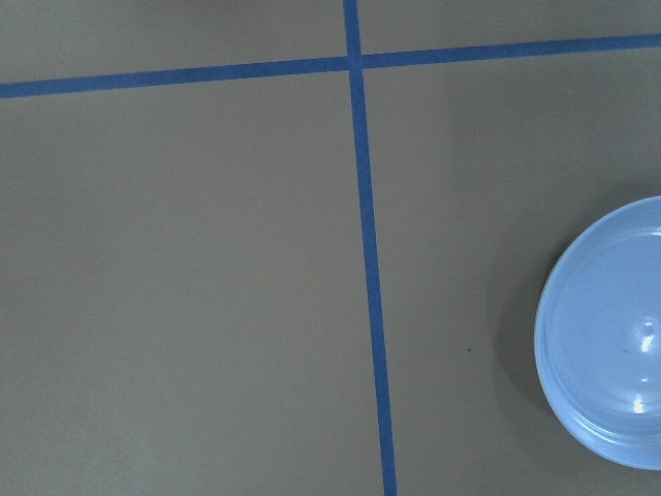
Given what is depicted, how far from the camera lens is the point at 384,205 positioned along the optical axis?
0.353 m

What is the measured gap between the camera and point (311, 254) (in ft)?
1.154

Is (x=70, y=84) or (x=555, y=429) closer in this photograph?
(x=70, y=84)

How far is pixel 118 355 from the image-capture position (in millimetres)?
349

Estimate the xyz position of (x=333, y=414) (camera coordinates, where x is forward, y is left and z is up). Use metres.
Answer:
(0.361, -0.002, -0.123)

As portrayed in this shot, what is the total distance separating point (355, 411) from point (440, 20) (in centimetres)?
29.4

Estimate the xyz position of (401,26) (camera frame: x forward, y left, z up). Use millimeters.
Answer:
(345, -50, 161)

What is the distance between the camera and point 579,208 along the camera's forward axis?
0.362 meters

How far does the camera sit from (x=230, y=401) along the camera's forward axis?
1.167ft

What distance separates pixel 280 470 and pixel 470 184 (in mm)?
257

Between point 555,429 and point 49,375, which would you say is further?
point 555,429

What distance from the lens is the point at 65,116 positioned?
1.100 ft

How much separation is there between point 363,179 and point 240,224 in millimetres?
95

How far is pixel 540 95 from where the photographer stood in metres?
0.353

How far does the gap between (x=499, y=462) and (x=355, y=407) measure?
0.121 metres

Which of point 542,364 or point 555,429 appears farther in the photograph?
point 555,429

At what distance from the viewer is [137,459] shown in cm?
35.5

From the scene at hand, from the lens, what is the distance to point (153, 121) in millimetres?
339

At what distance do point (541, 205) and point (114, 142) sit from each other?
31.4cm

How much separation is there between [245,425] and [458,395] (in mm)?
162

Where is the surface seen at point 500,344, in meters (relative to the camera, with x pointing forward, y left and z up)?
(0.366, -0.129, -0.071)
